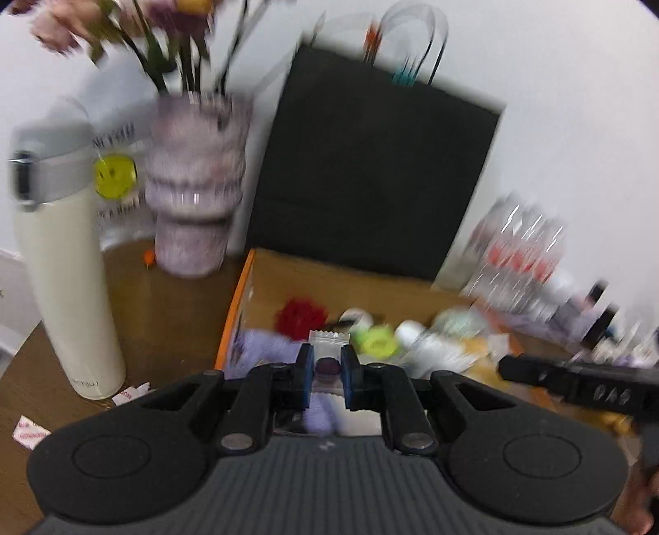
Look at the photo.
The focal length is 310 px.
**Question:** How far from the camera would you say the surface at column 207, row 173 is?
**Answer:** 31.9cm

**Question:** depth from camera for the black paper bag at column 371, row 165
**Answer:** 33.5cm

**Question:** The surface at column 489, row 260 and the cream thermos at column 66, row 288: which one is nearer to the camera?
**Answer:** The cream thermos at column 66, row 288

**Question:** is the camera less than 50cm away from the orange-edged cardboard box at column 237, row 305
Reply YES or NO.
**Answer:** YES

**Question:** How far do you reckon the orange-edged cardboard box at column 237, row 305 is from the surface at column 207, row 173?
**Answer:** 16.0cm

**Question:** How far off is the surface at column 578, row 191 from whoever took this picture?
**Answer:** 44.8cm

